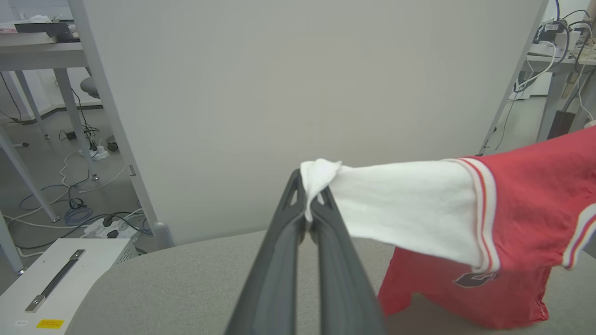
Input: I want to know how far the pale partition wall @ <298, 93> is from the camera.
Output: Around 0.601 m
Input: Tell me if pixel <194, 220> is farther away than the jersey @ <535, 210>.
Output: Yes
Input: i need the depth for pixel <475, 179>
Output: Around 0.130 m
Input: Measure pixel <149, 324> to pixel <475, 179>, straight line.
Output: Around 0.485 m
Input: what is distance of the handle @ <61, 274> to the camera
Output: Around 0.621 m
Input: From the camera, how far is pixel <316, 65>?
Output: Around 0.574 m
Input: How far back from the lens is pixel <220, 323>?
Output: Around 0.356 m
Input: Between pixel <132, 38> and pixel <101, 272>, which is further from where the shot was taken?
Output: Pixel <101, 272>
